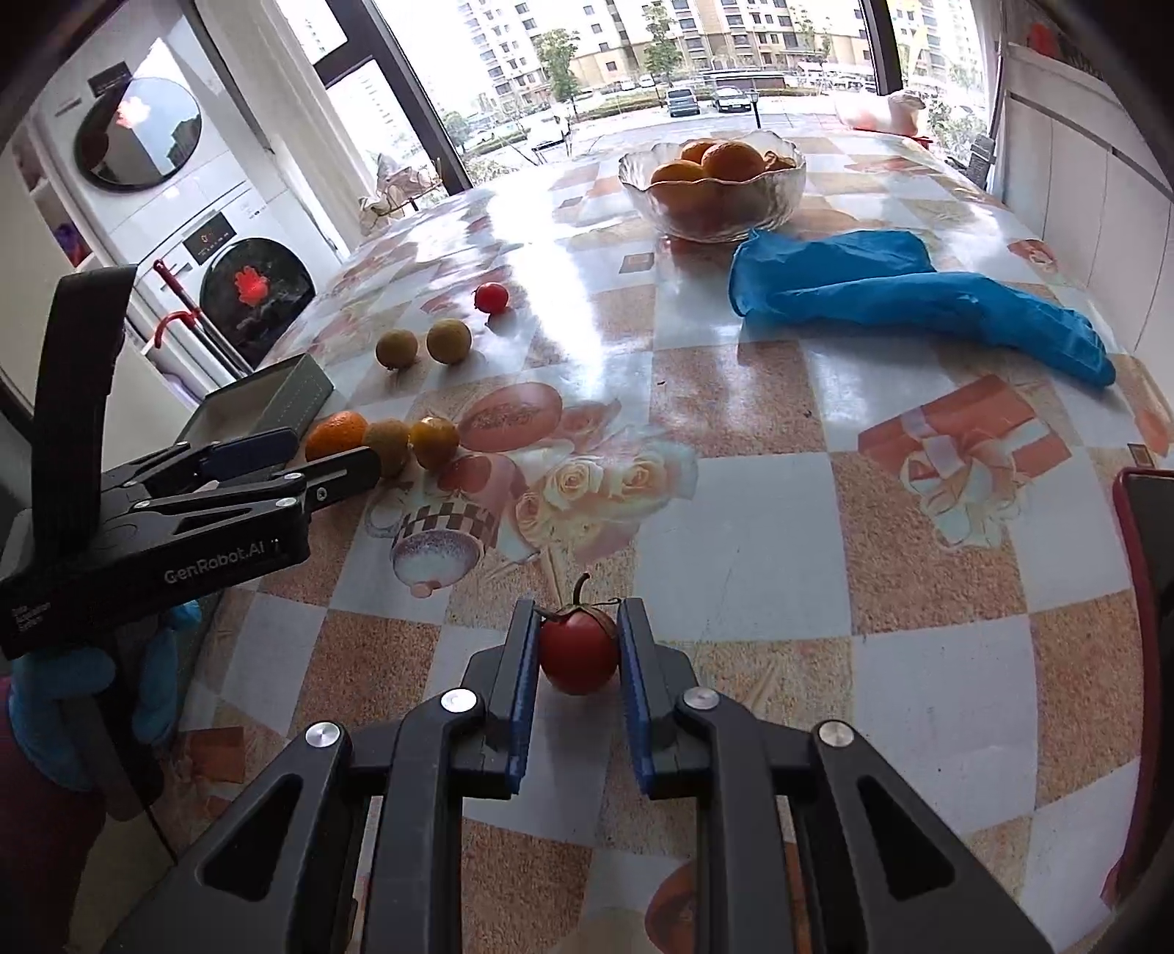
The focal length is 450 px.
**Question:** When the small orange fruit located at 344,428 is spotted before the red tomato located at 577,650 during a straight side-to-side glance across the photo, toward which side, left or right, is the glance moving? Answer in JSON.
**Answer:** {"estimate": "right"}

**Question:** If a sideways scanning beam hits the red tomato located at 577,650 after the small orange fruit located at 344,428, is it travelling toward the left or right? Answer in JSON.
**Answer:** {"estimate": "right"}

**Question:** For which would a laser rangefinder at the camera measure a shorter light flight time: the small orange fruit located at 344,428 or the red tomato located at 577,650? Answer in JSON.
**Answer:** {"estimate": "the red tomato"}

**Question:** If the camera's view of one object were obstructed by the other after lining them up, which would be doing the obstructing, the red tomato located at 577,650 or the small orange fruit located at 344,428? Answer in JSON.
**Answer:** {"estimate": "the red tomato"}

